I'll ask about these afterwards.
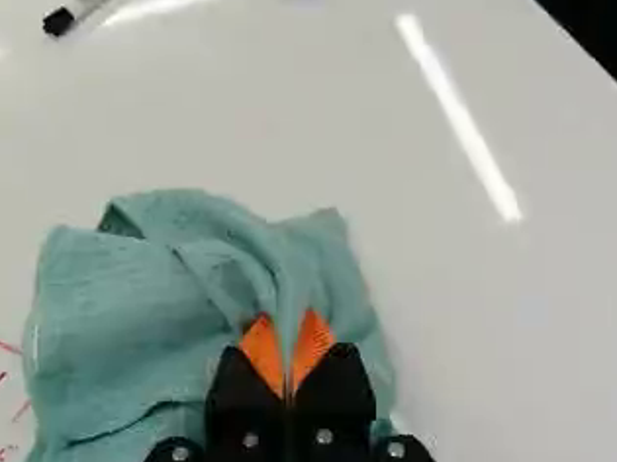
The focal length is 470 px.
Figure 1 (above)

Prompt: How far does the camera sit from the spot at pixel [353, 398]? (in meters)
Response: 0.145 meters

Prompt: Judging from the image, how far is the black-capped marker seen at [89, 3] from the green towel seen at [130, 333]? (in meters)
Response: 0.401 meters

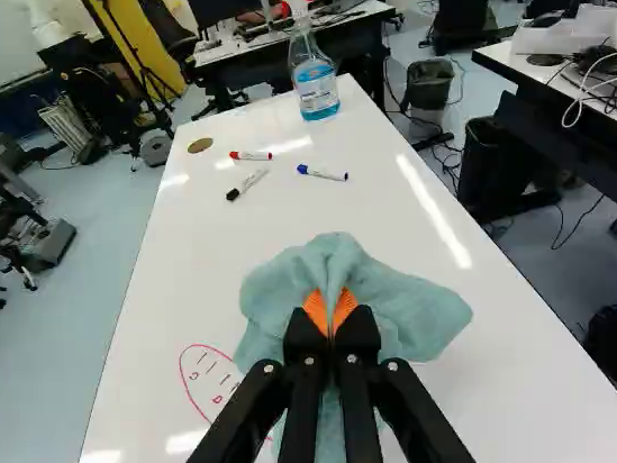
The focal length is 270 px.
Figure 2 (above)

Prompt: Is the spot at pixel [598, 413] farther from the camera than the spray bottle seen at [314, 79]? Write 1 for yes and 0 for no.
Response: 0

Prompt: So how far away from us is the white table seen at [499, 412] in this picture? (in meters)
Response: 0.238 meters

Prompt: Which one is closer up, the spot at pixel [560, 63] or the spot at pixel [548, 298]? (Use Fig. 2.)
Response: The spot at pixel [560, 63]

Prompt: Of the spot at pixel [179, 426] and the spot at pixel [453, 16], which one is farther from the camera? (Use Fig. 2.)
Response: The spot at pixel [453, 16]

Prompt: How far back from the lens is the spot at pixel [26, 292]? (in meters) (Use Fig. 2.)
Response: 1.837 meters

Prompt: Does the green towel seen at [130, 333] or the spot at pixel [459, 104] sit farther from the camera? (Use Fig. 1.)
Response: The spot at pixel [459, 104]

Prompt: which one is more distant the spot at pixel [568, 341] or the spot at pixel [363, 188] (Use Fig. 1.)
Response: The spot at pixel [363, 188]

